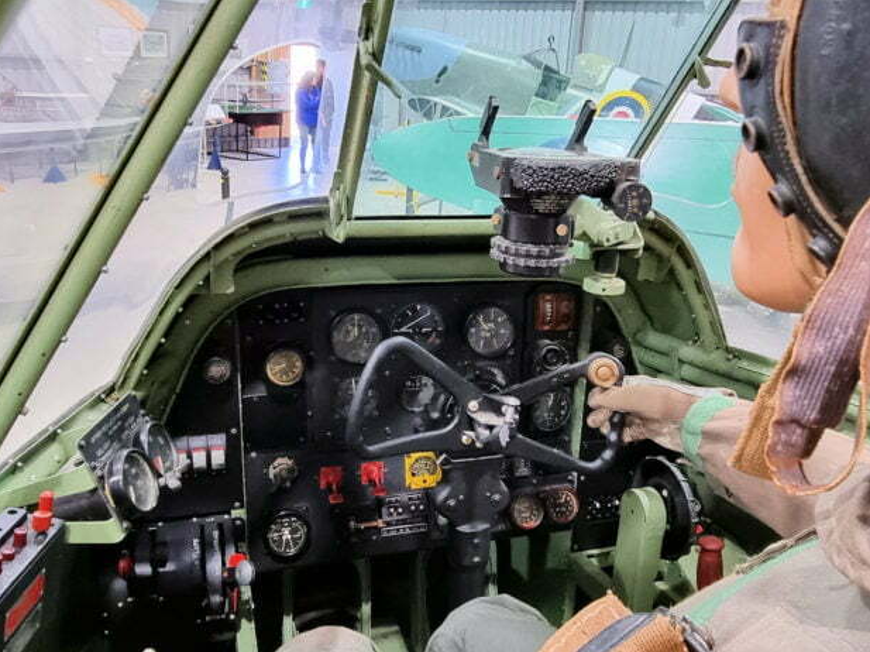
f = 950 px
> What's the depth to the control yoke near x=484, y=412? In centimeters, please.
The camera is 125.4 cm from the control yoke near x=484, y=412.
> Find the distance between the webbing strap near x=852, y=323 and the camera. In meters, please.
0.441 m.
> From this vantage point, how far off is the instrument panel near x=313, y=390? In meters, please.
Looks like 1.424 m.
